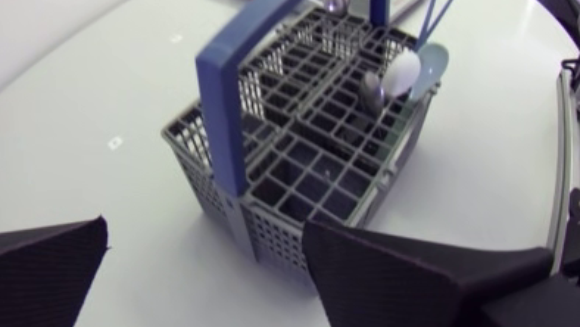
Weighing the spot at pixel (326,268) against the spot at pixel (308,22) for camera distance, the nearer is the spot at pixel (326,268).
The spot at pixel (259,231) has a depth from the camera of 23.2 cm.
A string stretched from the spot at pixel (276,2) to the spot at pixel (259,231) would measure 15.1 cm.
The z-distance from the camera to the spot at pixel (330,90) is 25.8 cm.
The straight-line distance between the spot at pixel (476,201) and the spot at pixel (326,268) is 29.7 cm.
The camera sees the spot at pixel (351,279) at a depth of 8.1 cm.
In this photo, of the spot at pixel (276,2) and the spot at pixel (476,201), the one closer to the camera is the spot at pixel (276,2).
